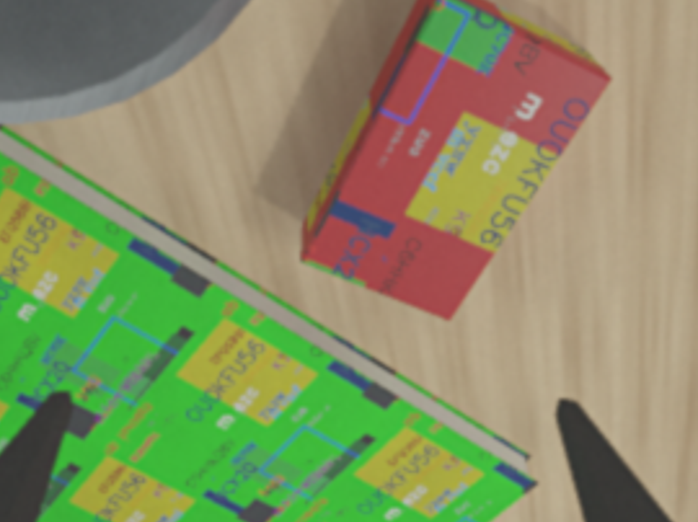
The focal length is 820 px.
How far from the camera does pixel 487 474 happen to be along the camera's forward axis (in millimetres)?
266

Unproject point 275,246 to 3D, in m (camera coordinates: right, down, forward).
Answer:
(-0.021, -0.004, 0.236)

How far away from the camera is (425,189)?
0.203 meters

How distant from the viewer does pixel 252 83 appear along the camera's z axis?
21.2 centimetres

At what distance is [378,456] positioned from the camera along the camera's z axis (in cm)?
26.1

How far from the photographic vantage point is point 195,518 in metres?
0.274

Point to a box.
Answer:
(448, 148)

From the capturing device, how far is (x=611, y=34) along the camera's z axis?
0.208m

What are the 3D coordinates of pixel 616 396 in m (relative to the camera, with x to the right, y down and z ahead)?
(0.087, 0.044, 0.268)

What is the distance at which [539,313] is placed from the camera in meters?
0.250

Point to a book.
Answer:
[177,422]

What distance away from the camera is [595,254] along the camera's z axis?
24.0cm
